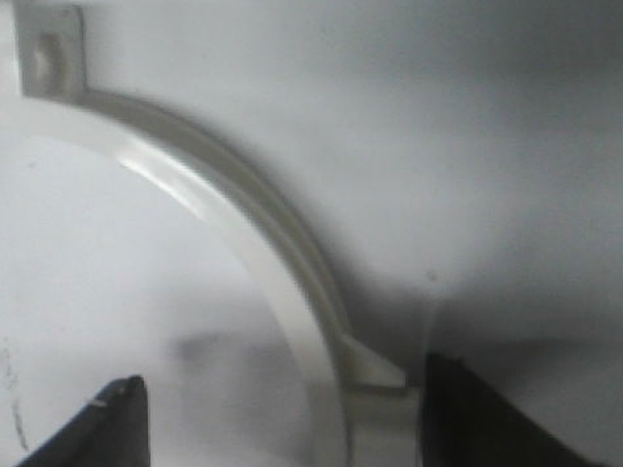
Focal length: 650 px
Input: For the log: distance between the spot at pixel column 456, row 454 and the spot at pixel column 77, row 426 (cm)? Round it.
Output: Estimated: 6 centimeters.
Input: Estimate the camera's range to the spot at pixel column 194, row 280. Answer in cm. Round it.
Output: 13 centimeters or so.
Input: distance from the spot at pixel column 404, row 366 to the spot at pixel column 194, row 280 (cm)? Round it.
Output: That's roughly 4 centimeters.
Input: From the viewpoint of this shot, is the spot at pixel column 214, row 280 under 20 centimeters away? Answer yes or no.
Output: Yes.
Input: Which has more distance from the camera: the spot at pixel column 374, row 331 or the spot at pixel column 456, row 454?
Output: The spot at pixel column 374, row 331.
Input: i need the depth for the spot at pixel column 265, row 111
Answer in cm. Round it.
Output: Roughly 12 centimeters from the viewpoint.
